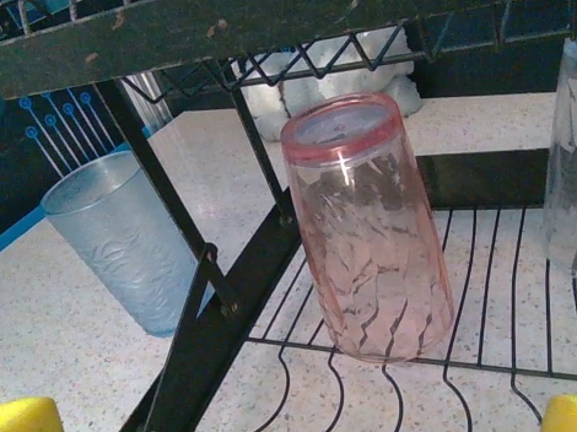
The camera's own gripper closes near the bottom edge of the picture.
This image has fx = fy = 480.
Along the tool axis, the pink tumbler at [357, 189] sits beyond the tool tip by 149 mm.
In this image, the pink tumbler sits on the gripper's right.
